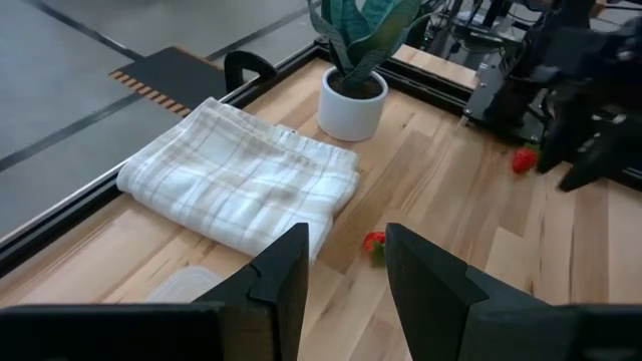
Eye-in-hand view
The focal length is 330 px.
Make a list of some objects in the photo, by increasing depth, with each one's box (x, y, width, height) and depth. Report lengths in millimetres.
1. white plaid cloth: [117, 98, 242, 160]; 387 mm
2. potted plant: [308, 0, 122, 141]; 466 mm

